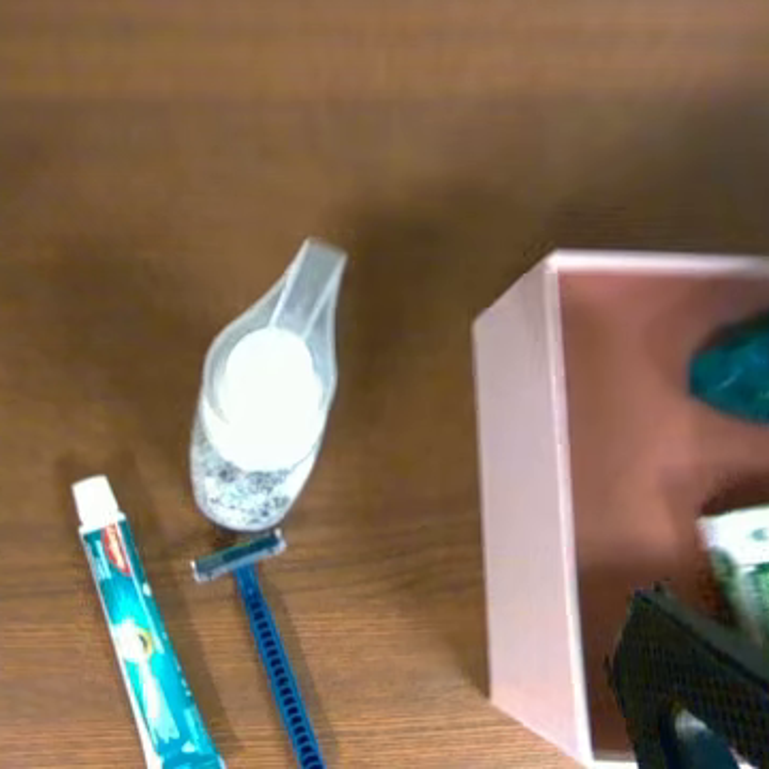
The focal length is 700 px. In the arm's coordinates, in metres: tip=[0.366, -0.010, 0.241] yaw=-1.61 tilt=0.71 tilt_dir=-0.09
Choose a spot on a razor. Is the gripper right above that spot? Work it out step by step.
Razor: pixel (244, 560)
Where the gripper would land: (260, 583)
Error right in the picture ~ -0.008 m
Error up in the picture ~ 0.011 m
Picture right, in the arm's axes = (cos(yaw), sin(yaw)) = (cos(-1.61), sin(-1.61)) = (-0.039, -0.999)
Picture up, in the arm's axes = (-sin(yaw), cos(yaw)) = (0.999, -0.039)
Move = error right * picture right + error up * picture up = -0.008 * (-0.039, -0.999) + 0.011 * (0.999, -0.039) = (0.011, 0.008) m
New position = tip + move = (0.366, -0.010) + (0.011, 0.008) = (0.377, -0.002) m
Distance to move = sqrt(0.011**2 + 0.008**2) = 0.014 m
Lined up (within 0.02 m)? 0.014 < 0.02, so yes
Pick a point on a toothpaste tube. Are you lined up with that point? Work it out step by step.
Toothpaste tube: pixel (137, 644)
Where the gripper would land: (260, 583)
Error right in the picture ~ -0.056 m
Error up in the picture ~ -0.027 m
Picture right, in the arm's axes = (cos(yaw), sin(yaw)) = (cos(-1.61), sin(-1.61)) = (-0.039, -0.999)
Picture up, in the arm's axes = (-sin(yaw), cos(yaw)) = (0.999, -0.039)
Move = error right * picture right + error up * picture up = -0.056 * (-0.039, -0.999) + (-0.027) * (0.999, -0.039) = (-0.025, 0.057) m
New position = tip + move = (0.366, -0.010) + (-0.025, 0.057) = (0.341, 0.047) m
Distance to move = sqrt((-0.025)**2 + 0.057**2) = 0.062 m
Lined up (within 0.02 m)? 0.062 >= 0.02, so no
